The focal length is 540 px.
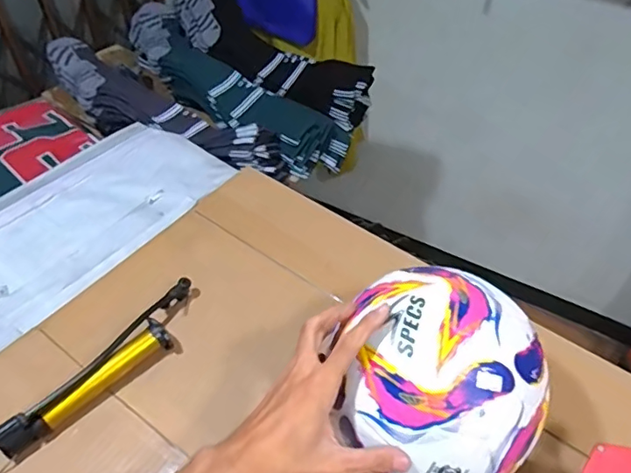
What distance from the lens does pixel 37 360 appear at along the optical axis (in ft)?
2.204

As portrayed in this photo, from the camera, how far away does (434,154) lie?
1823mm

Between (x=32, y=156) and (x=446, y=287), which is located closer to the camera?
(x=446, y=287)

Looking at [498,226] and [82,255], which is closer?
[82,255]

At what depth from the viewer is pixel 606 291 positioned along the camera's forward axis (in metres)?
1.622

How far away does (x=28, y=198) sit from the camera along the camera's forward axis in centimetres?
85.4

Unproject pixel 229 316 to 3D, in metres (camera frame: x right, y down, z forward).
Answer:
(-0.110, 0.104, 0.717)

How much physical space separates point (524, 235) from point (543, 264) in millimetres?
111

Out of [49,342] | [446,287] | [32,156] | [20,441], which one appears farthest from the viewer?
[32,156]

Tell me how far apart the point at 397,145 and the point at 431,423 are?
4.948 feet

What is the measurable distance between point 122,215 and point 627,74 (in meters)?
1.330

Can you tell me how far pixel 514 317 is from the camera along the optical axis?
0.479m

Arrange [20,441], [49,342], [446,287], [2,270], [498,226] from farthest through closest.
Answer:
1. [498,226]
2. [2,270]
3. [49,342]
4. [20,441]
5. [446,287]

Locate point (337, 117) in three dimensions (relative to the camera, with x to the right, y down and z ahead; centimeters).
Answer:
(4.9, -25.5, 112.9)

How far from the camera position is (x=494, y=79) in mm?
1611

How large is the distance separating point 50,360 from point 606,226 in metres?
1.497

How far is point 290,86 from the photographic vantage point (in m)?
1.163

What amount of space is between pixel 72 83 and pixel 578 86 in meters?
1.312

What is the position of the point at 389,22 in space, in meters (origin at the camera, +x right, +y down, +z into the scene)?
(0.238, -0.689, 1.672)

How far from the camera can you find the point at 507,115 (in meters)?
1.642

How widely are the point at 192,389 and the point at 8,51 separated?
5.804 ft

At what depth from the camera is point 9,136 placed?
106.0cm

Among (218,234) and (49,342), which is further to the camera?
(218,234)
